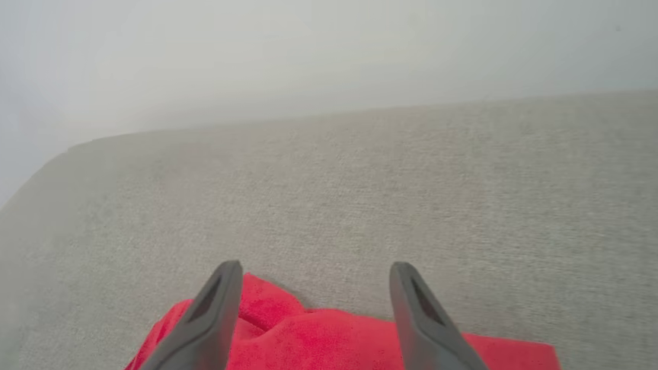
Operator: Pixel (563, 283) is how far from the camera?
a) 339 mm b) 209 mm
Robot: b
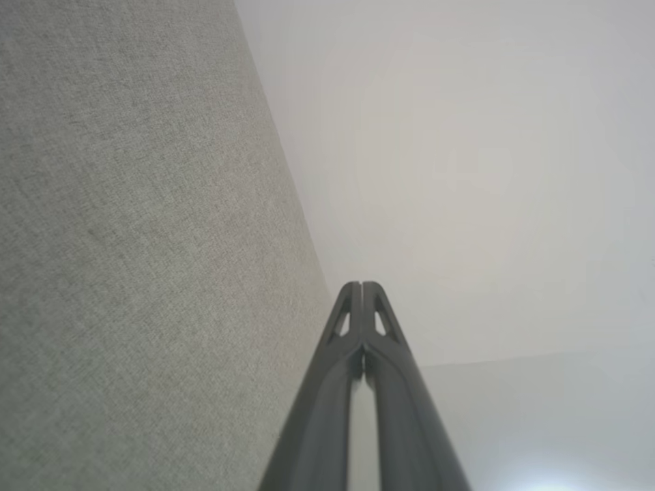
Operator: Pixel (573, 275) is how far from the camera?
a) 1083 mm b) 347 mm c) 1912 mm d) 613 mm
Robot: d
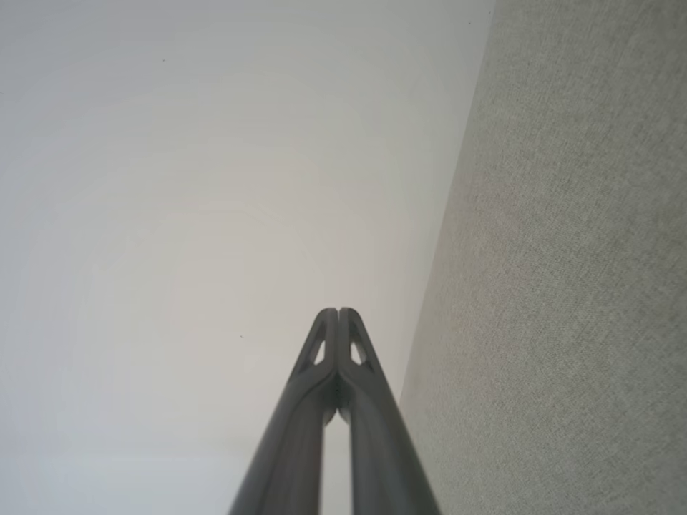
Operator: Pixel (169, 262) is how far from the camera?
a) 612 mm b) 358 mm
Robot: a
